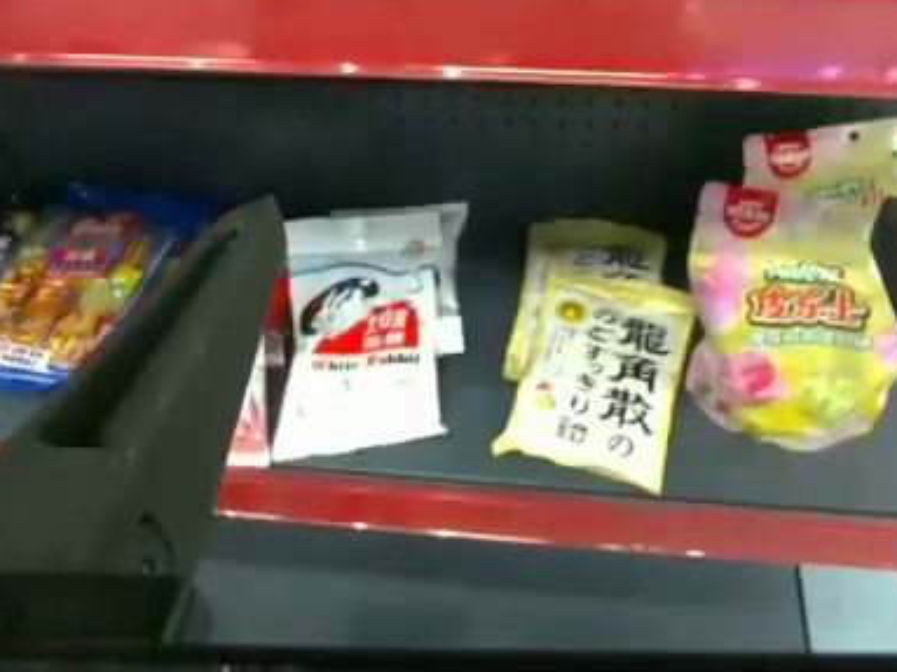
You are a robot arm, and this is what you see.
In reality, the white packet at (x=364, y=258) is 116 mm wide.
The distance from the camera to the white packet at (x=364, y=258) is 691 mm.
